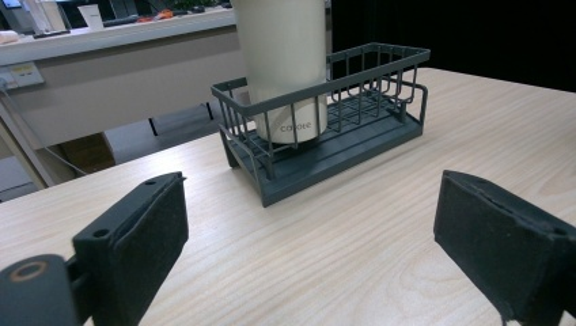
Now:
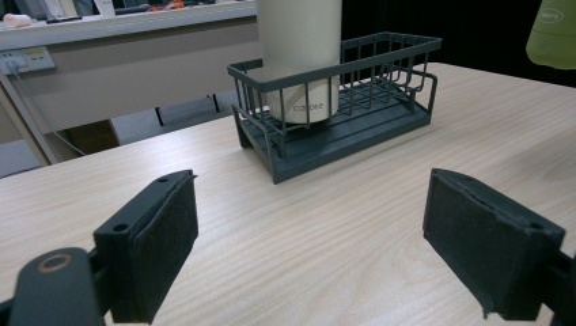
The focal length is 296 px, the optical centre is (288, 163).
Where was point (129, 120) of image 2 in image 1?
[123, 131]
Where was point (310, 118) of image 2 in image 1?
[297, 138]
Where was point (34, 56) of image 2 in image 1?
[22, 72]
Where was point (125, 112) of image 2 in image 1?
[118, 124]
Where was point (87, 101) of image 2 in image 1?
[78, 115]
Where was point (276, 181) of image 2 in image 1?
[265, 204]
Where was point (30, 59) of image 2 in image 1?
[18, 75]
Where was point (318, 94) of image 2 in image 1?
[305, 113]
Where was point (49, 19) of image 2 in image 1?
[37, 34]
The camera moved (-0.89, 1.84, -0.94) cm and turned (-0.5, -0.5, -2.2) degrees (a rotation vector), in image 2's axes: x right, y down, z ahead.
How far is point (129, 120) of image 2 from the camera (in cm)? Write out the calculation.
Match in image 1: (123, 131)
Lens distortion: small
Without the rotation = (123, 131) rotated by (0.5, 0.5, 2.2) degrees = (128, 122)
Parallax in y = 122 − 120 = 2 px, too small to triangulate
Estimated depth ≈ 222.5 cm
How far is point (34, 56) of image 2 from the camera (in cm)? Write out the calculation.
Match in image 1: (22, 72)
Lens distortion: small
Without the rotation = (22, 72) rotated by (0.5, 0.5, 2.2) degrees = (30, 60)
Parallax in x = 30 − 34 = -4 px, too small to triangulate
Estimated depth ≈ 115.2 cm
